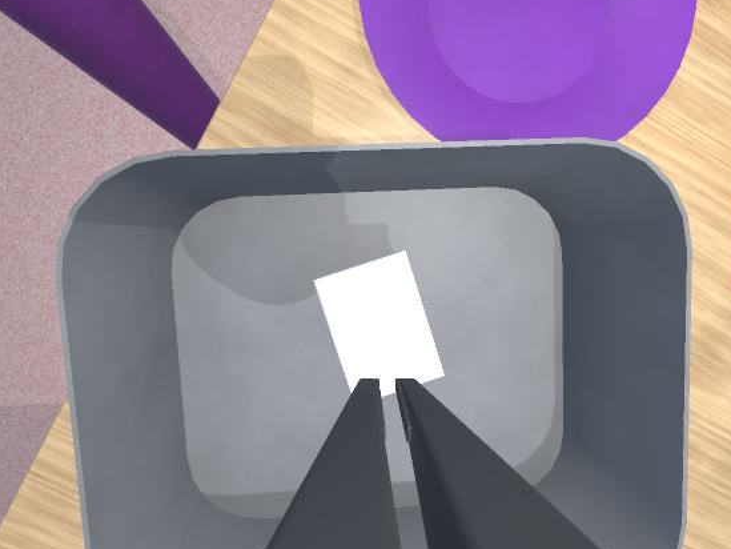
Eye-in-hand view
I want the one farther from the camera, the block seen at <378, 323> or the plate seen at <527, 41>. The plate.
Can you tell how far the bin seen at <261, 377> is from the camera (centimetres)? Approximately 18.7 centimeters.
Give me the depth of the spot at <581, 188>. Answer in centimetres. Approximately 15.9 centimeters.
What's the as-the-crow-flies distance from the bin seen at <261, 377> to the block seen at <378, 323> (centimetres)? Approximately 8.8 centimeters.
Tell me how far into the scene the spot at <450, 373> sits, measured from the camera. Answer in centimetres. Approximately 19.6 centimeters.
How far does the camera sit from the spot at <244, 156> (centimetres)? Approximately 11.5 centimeters.
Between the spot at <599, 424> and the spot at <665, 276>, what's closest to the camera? The spot at <665, 276>.
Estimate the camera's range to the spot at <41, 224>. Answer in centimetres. Approximately 88.5 centimeters.
